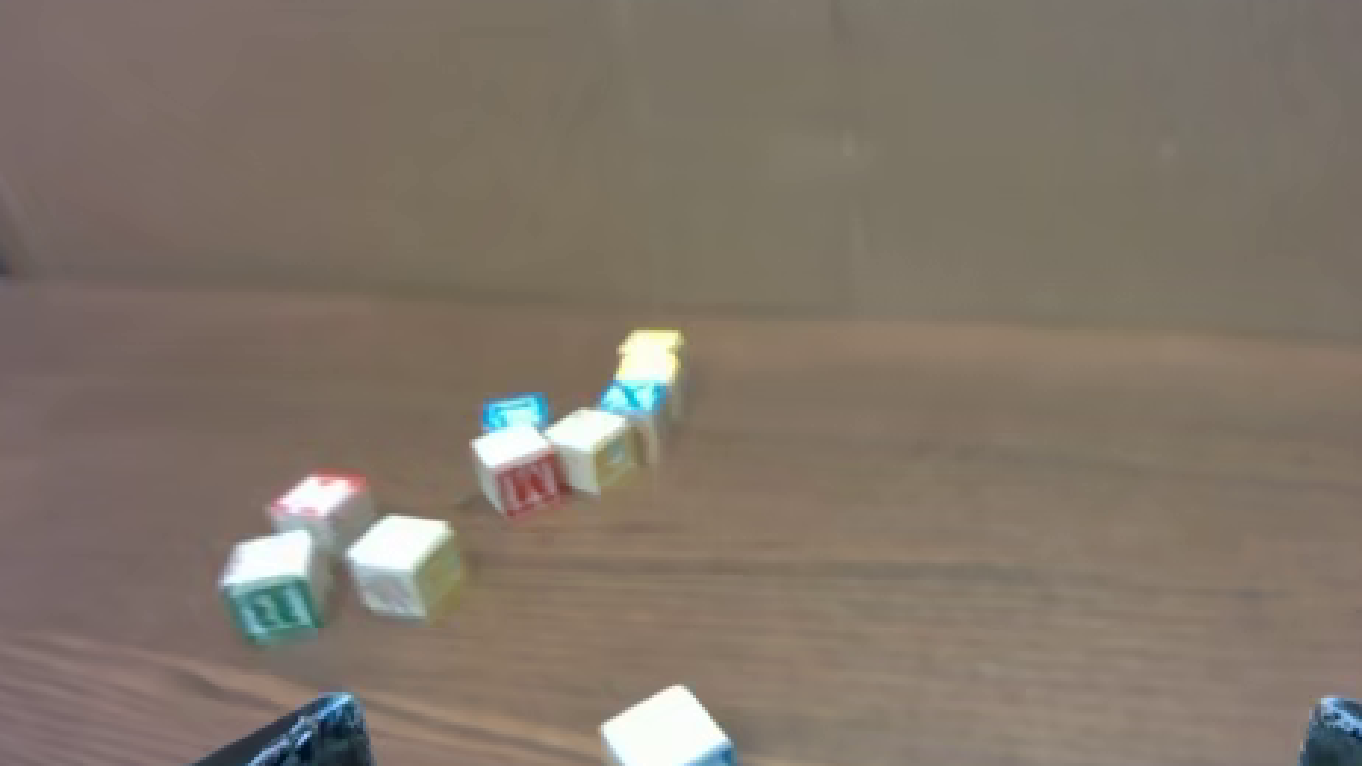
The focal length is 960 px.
Q: To line the red-and-white block at (322,508) up vertically with the small cube at (670,746) in the picture, must the red-and-white block at (322,508) slide to the left?
A: No
Q: If the camera's near clipping plane were pushed steadily outward, which of the yellow-faced cube at (591,437) or the small cube at (670,746) would get clipped first?
A: The small cube
Q: Sweeping a sheet leftward across the whole view, which ends up covered first: the yellow-faced cube at (591,437) or the red-and-white block at (322,508)?
A: The yellow-faced cube
Q: In a frame centered on the small cube at (670,746) with image x pointing right, is the x coordinate of the pale block at (278,575) positive or negative?
A: Negative
Q: If the photo were rotated a quarter turn clockwise, would the pale block at (278,575) end up nearer the top or bottom?
A: Top
